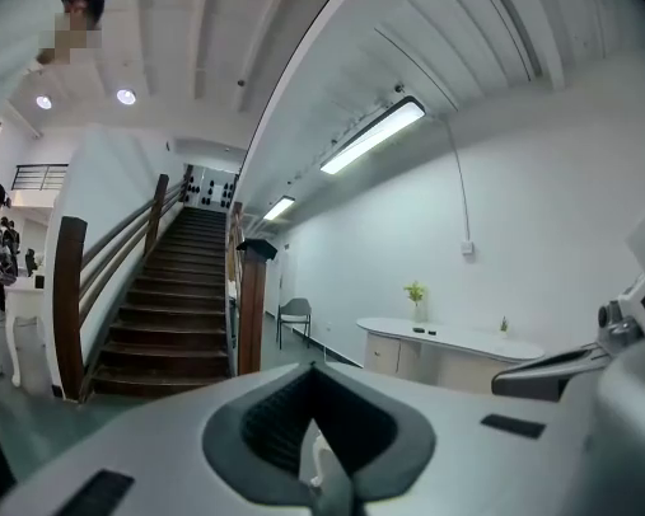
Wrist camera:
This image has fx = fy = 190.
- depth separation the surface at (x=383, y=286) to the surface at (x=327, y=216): 1.12 m
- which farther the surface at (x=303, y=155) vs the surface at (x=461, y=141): The surface at (x=303, y=155)
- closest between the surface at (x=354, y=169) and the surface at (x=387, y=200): The surface at (x=387, y=200)
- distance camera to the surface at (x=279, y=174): 2.67 m
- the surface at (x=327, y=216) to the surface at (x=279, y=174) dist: 0.96 m
